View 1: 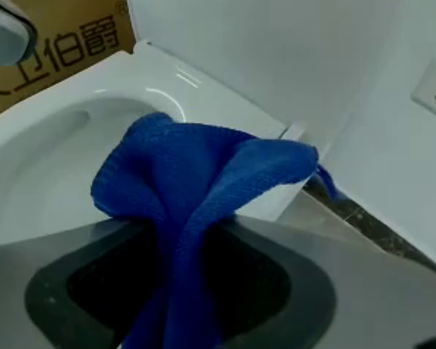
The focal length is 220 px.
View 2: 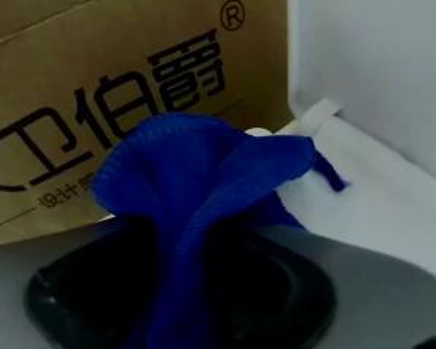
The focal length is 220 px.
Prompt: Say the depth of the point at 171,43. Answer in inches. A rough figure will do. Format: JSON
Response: {"result_in": 7}

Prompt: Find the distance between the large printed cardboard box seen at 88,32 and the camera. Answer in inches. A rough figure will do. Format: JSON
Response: {"result_in": 5}

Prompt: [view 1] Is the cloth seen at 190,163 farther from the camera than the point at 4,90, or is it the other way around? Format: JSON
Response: {"result": "point at 4,90"}

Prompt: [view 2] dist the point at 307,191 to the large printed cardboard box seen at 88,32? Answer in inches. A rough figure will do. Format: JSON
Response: {"result_in": 8}

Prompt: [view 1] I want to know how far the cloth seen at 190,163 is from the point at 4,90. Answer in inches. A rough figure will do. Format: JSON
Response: {"result_in": 18}

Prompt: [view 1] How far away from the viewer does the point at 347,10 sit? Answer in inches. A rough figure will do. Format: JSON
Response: {"result_in": 5}

